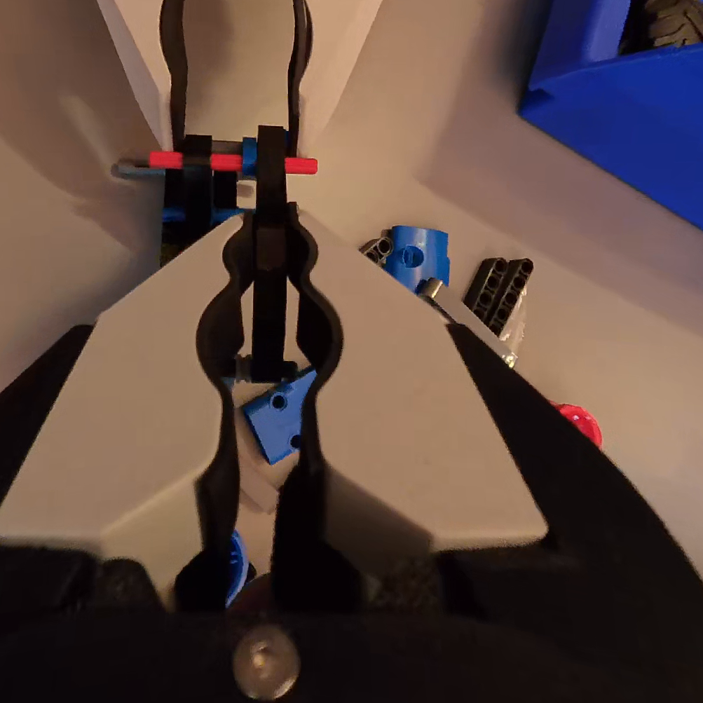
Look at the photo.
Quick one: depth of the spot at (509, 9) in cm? Around 24.6 cm.
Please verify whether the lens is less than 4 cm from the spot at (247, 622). No.
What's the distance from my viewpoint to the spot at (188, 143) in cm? Around 14.5 cm.
